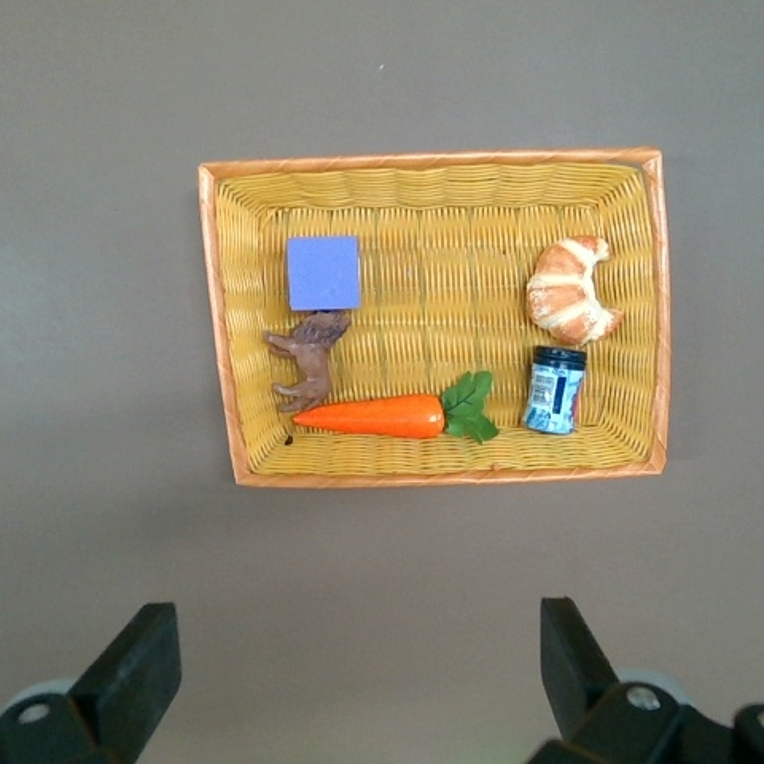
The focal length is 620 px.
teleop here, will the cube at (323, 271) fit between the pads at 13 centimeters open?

Yes.

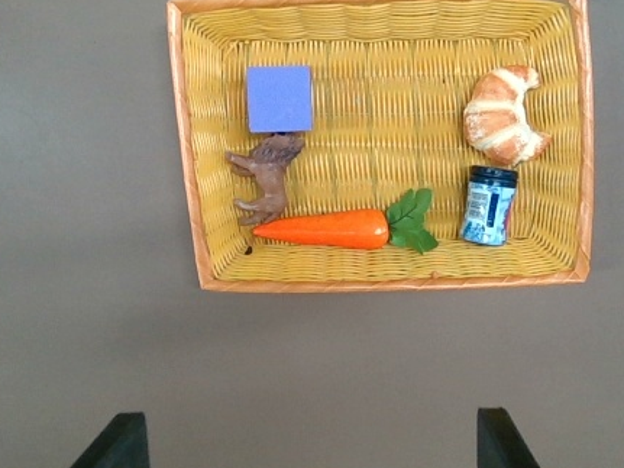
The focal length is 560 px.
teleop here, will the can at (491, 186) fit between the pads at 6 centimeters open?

Yes.

